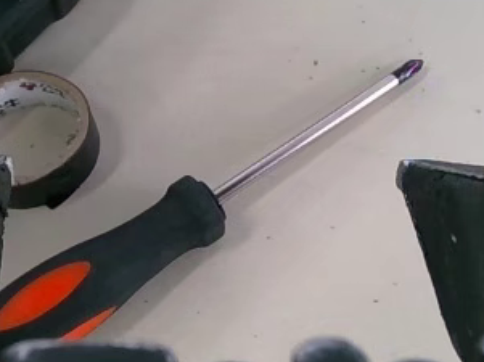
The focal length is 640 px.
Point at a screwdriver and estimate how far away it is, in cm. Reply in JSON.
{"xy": [61, 300], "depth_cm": 18.6}
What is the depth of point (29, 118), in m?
0.238
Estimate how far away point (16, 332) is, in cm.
18.1
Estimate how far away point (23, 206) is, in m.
0.225
